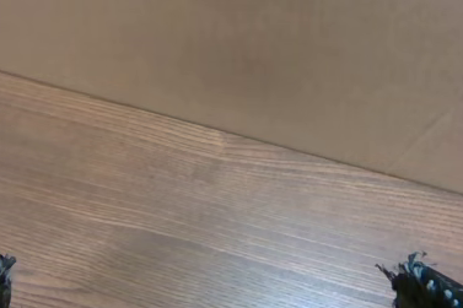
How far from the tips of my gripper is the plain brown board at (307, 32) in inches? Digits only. 13.0
